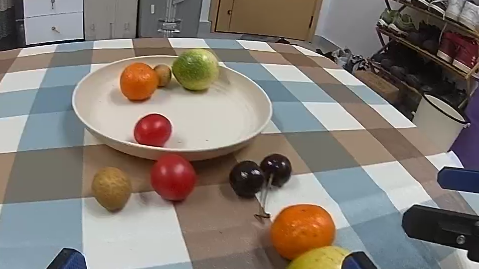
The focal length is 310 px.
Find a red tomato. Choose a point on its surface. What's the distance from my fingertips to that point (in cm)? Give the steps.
Where the fingertips would meet: pixel (212, 243), depth ≈ 13.1 cm
Red tomato: pixel (152, 129), depth ≈ 29.3 cm
Forward = object depth − fingertip depth = 29.3 − 13.1 = 16.2 cm
Right of the fingertips ≈ -5.9 cm
Down from the fingertips ≈ -6.8 cm
Total distance = √(forward² + right² + down²) = √(16.2² + (-5.9)² + (-6.8)²) = 18.5 cm
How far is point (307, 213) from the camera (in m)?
0.219
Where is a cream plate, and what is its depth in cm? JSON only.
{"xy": [250, 105], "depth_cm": 39.6}
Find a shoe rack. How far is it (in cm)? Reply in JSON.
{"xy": [441, 5], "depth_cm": 122.4}
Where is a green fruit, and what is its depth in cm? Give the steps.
Pixel: (195, 70)
Edge pixels: (180, 85), (212, 53)
Span in pixels = √((212 − 180)² + (85 − 53)²) = 45 px
True span ≈ 6.0 cm
Depth = focal length × true span ÷ span in pixels = 310 × 6.0 ÷ 45 = 41.3 cm
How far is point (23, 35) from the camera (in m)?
1.733
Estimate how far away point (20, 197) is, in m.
0.236
